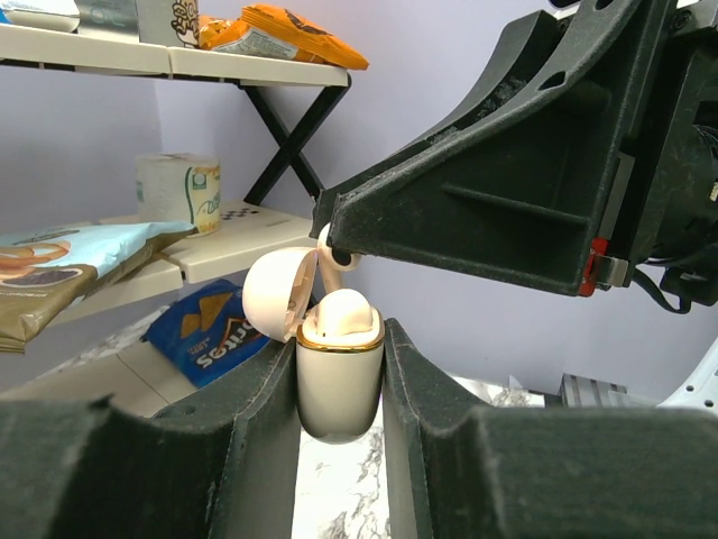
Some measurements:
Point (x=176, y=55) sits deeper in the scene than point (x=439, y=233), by 24.5 cm.
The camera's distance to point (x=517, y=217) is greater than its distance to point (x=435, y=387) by 5.5 cm.
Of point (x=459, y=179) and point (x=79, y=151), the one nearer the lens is point (x=459, y=179).
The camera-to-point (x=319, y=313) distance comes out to 11.3 cm.
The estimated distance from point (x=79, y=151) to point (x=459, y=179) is 69.1 cm.
